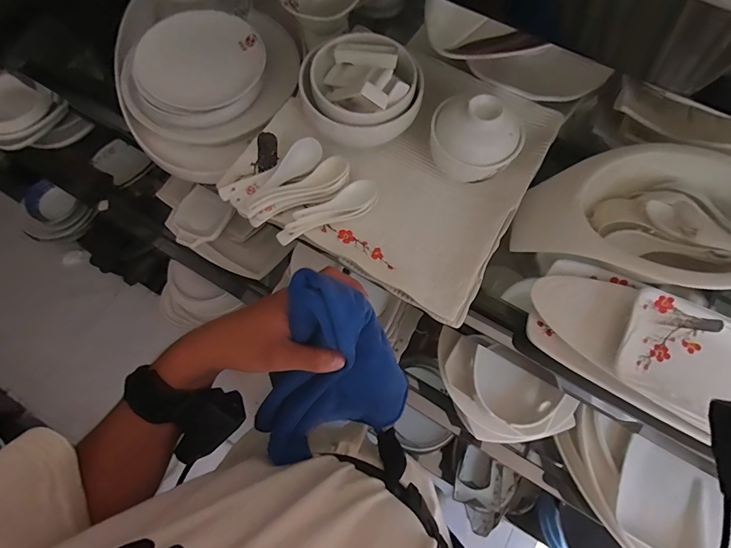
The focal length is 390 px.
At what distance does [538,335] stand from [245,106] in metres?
0.496

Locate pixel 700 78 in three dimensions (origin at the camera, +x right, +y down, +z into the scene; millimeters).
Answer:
(462, -269, 543)

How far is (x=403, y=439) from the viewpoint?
3.384ft

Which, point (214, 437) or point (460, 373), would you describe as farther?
point (460, 373)

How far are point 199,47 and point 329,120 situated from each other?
0.243m

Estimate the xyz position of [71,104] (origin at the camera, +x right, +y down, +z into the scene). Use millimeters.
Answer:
(-719, -415, 962)

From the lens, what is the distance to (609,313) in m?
0.458

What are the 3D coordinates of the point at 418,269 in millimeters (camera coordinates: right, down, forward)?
(63, -6, 466)

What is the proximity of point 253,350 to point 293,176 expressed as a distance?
253mm

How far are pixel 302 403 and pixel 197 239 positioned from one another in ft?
1.831

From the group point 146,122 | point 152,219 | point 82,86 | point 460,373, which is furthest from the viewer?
point 152,219

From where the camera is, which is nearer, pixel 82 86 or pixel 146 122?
pixel 146 122

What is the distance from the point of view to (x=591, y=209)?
501mm

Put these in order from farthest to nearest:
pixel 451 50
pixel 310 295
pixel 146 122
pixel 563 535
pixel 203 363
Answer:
pixel 563 535 → pixel 146 122 → pixel 451 50 → pixel 203 363 → pixel 310 295

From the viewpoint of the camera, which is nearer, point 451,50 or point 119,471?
point 119,471

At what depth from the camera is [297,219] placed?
1.487 feet

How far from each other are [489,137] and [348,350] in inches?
11.47

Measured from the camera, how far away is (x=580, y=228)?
480 mm

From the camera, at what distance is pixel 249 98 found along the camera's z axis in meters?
0.555

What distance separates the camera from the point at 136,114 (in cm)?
53.0

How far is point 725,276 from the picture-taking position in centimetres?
41.9

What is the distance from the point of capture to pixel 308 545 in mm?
262

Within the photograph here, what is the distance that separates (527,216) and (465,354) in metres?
0.252
